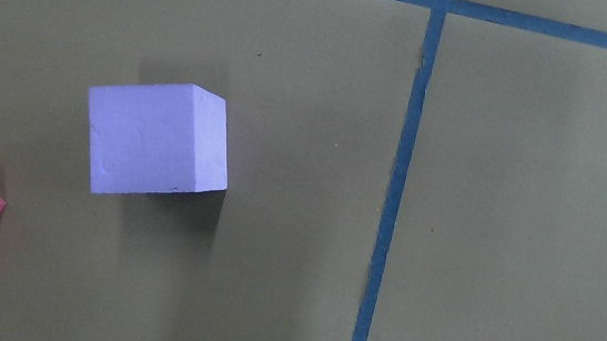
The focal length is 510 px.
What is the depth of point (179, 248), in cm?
34.7
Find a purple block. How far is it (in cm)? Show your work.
Position in the image: (157, 138)
Edge pixels: (89, 140), (227, 137)
Span in pixels = √((227 - 89)² + (140 - 137)²) = 138 px
Actual span ≈ 8.2 cm
Distance from the camera = focal length × actual span / span in pixels = 510 × 8.2 / 138 = 30.3 cm
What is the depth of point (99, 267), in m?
0.349
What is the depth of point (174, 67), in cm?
34.5
